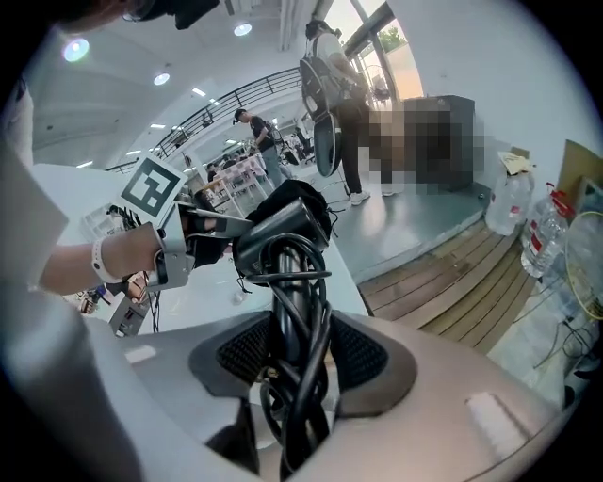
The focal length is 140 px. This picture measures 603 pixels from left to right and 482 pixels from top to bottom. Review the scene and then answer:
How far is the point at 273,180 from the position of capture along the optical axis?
223.0cm

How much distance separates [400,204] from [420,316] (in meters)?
0.94

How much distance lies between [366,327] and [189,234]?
0.21 m

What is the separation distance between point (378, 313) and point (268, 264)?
0.74m

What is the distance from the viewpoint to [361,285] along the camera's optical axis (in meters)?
0.78

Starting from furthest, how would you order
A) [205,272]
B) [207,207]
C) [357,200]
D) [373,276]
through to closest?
[357,200], [373,276], [205,272], [207,207]

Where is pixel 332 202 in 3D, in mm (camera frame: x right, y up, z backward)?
(336, 411, -1520)

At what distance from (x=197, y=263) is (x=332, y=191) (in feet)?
5.86

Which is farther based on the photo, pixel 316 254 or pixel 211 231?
pixel 211 231

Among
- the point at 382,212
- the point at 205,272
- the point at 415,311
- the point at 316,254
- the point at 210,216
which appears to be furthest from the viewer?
the point at 382,212

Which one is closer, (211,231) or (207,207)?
(211,231)

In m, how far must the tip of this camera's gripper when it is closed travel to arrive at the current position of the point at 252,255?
0.06

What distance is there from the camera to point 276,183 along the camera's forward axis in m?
2.27

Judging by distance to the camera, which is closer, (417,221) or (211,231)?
(211,231)

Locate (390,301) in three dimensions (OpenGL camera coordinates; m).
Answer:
(0.465, -0.323, -0.639)

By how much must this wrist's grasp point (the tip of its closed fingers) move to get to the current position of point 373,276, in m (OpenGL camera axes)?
(0.435, -0.163, -0.674)

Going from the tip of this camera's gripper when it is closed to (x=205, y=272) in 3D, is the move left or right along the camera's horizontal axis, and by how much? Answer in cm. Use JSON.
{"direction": "left", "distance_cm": 33.3}

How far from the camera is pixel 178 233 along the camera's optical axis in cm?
12.3

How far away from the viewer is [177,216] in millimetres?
124

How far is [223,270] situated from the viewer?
1.413 feet

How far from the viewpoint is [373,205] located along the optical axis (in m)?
1.22

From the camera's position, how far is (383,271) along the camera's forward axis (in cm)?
77.1

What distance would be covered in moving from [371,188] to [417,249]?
0.98 meters

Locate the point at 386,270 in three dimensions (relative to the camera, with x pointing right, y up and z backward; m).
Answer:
(0.511, -0.184, -0.770)

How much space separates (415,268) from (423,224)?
1.205 ft

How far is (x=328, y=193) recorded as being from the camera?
69.16 inches

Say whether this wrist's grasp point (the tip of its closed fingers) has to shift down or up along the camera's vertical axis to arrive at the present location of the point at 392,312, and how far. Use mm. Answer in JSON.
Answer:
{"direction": "down", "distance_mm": 307}
